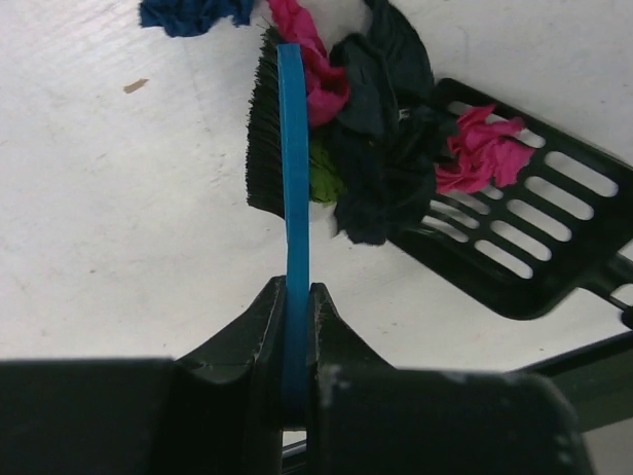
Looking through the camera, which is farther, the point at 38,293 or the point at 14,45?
the point at 38,293

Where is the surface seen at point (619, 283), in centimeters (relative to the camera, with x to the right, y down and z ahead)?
(15.0, 2.3, 19.8)

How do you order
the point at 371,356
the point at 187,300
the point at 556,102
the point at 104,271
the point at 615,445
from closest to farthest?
the point at 371,356 < the point at 556,102 < the point at 104,271 < the point at 187,300 < the point at 615,445

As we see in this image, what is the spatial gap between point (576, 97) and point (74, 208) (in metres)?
0.28

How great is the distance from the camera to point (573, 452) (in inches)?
1.25

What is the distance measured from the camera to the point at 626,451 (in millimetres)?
504

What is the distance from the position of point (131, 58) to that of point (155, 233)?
0.10 m

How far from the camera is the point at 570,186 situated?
0.677ft

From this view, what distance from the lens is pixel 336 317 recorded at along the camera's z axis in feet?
0.36

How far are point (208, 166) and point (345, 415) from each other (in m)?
0.20

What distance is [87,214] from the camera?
0.23m

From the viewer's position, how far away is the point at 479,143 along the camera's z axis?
0.670 feet

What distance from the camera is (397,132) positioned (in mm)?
187

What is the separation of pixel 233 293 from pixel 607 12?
25.4cm

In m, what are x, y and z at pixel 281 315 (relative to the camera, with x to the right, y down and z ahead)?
(-0.009, 0.021, 0.107)

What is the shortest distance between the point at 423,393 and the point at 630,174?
20.7cm

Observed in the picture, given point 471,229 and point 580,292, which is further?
point 580,292

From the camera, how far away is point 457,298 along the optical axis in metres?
0.30

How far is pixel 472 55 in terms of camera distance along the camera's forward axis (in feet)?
0.64

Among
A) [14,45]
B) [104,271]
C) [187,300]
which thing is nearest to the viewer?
[14,45]

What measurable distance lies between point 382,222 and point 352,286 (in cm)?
8.9

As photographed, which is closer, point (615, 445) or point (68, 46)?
point (68, 46)

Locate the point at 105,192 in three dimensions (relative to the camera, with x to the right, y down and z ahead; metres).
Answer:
(-0.116, -0.025, 0.220)
